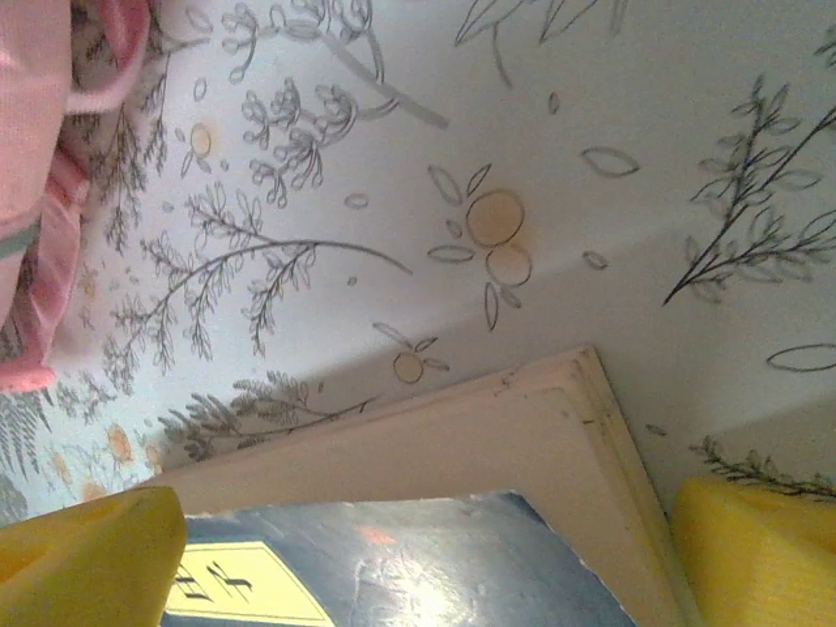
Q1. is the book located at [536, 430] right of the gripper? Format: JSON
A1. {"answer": true}

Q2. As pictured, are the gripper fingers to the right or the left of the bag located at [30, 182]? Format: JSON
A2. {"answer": "right"}

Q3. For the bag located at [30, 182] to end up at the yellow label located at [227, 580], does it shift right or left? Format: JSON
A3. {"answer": "right"}

